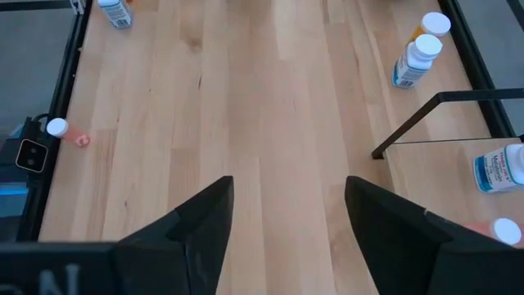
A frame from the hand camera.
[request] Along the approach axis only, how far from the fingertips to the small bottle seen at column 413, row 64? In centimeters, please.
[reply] 33.7 centimeters ahead.
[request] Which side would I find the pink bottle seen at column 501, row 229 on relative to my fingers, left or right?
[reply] Confirmed: right.
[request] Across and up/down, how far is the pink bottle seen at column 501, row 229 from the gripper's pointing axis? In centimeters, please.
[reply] In the gripper's own frame, pointing the fingers straight at the pink bottle seen at column 501, row 229 calls for a shift of 24.6 centimeters right and 12.6 centimeters down.
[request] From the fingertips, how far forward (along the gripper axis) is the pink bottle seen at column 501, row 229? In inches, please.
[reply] About 5.3 inches along the axis.
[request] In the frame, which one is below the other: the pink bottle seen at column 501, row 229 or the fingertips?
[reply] The pink bottle seen at column 501, row 229 appears below the fingertips in the frame.
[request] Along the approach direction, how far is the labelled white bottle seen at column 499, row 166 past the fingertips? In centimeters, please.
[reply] 19.6 centimeters from the fingertips.
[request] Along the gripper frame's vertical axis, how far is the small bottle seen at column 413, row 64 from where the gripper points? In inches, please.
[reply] The TCP, moving up or down in the tool frame to center on the small bottle seen at column 413, row 64, needs to go 1.2 inches up.
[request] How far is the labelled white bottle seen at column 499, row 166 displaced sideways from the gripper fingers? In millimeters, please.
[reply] Roughly 282 millimeters right for the labelled white bottle seen at column 499, row 166.
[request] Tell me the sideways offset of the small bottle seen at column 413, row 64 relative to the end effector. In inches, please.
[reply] Close to 9.0 inches right.
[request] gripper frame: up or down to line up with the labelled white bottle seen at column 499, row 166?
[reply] To aim directly at the labelled white bottle seen at column 499, row 166, the end effector must shift, in its own frame, down.
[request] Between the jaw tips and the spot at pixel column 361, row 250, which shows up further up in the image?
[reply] In the image, the jaw tips appear further up.
